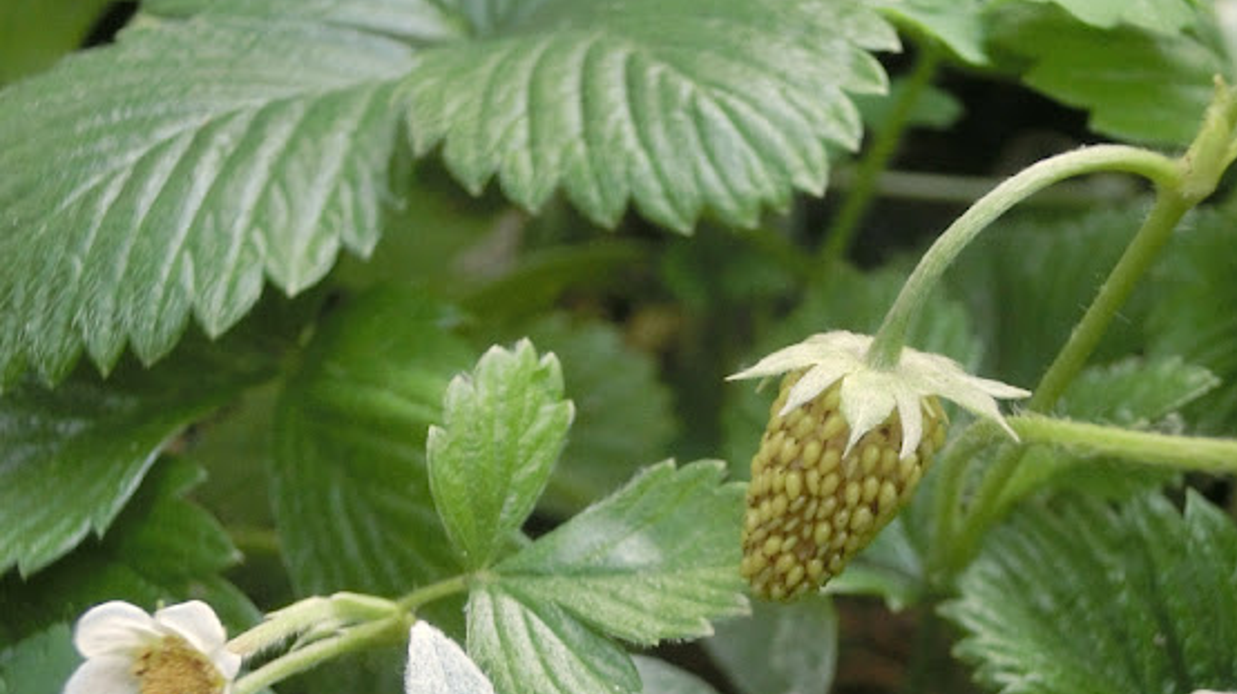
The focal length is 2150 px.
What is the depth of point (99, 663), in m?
0.148
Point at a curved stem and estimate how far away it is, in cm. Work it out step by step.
Position in the image: (992, 213)
Edges: (869, 349), (1144, 148)
Apparent size = √((1144 - 869)² + (349 - 148)²) = 341 px
True size ≈ 2.4 cm
Depth = focal length × true size / apparent size = 2150 × 2.4 / 341 = 15.1 cm
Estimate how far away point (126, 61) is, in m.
0.192
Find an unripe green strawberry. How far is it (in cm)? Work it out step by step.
Position in the image: (825, 489)
Edges: (749, 581), (925, 398)
Apparent size = √((925 - 749)² + (581 - 398)²) = 254 px
True size ≈ 1.8 cm
Depth = focal length × true size / apparent size = 2150 × 1.8 / 254 = 15.2 cm
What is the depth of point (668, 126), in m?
0.182
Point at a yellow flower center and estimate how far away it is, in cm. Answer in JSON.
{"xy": [177, 686], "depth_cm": 14.8}
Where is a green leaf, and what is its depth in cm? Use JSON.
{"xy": [1155, 646], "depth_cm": 17.5}
